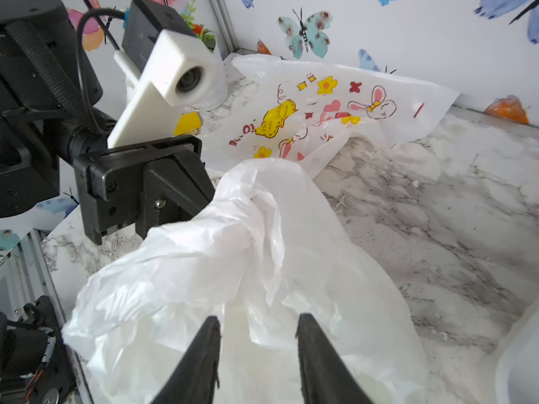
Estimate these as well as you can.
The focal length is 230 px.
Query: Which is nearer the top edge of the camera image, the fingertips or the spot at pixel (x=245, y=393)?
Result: The fingertips are nearer the top of the camera image than the spot at pixel (x=245, y=393).
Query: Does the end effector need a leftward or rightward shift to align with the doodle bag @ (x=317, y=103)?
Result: In the photo, the doodle bag @ (x=317, y=103) is found to the right of the gripper.
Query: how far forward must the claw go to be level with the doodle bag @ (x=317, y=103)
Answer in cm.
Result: The doodle bag @ (x=317, y=103) lies ahead of the gripper tips, along the gripper axis, by 37.1 cm.
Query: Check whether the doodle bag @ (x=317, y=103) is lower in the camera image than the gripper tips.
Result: No.
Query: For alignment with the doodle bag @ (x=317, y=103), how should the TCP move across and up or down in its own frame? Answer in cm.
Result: The sideways and vertical offset from the gripper's axis to the doodle bag @ (x=317, y=103) is 11.2 cm to the right and 5.1 cm up.
